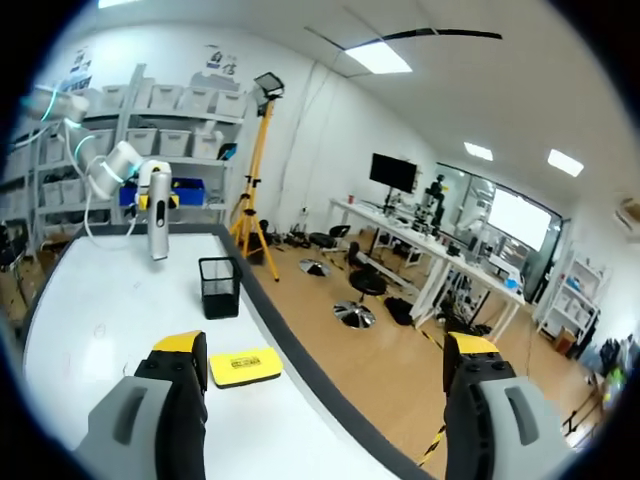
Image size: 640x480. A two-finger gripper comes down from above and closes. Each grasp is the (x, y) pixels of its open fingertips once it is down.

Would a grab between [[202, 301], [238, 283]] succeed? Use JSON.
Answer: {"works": false, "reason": "finger_hits_object"}

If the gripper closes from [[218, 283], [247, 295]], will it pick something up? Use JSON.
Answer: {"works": true}

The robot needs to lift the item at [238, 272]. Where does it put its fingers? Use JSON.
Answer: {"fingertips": [[198, 289], [244, 285]]}

